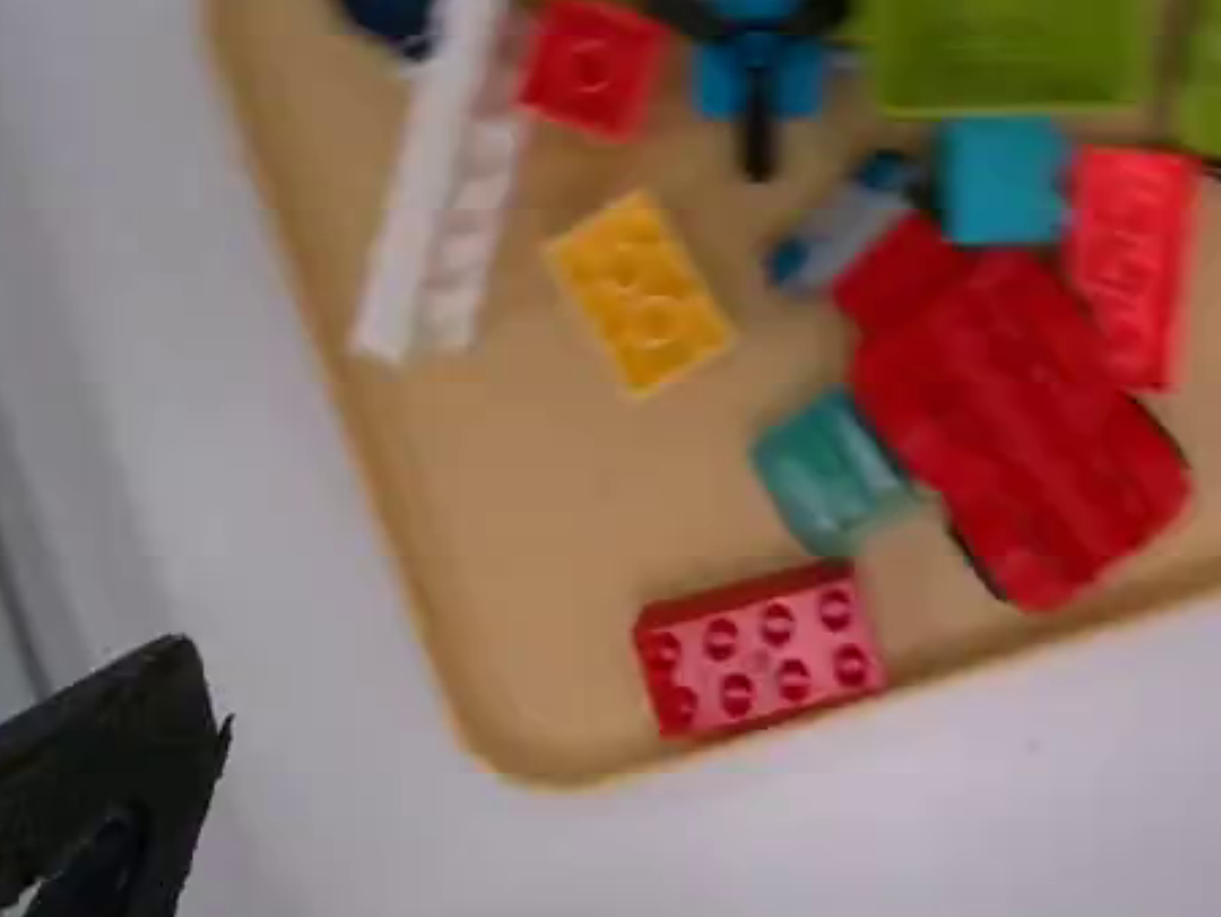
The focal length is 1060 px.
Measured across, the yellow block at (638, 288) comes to 3.3 centimeters.
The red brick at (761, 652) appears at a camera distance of 28.7 centimeters.
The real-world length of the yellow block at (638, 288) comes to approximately 4.8 centimeters.
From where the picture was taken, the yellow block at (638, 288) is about 27.9 centimeters away.
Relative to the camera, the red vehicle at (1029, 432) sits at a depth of 26.7 centimeters.
